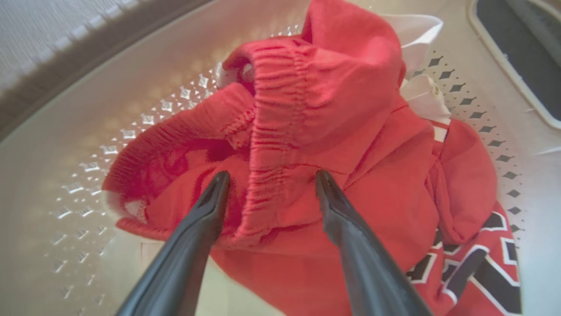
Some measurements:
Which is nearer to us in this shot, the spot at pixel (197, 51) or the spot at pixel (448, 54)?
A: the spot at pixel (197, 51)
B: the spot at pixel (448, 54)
A
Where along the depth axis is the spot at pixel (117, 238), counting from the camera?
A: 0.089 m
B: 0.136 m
B
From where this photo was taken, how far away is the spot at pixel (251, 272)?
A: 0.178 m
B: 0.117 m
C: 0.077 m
B
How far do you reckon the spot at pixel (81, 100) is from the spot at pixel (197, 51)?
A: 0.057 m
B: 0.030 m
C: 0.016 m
A
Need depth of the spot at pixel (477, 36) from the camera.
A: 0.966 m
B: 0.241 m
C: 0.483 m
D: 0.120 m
D
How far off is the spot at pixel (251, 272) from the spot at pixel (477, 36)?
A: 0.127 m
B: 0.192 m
B
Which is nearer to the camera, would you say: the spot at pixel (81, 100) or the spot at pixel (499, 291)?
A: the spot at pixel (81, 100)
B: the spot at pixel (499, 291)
A
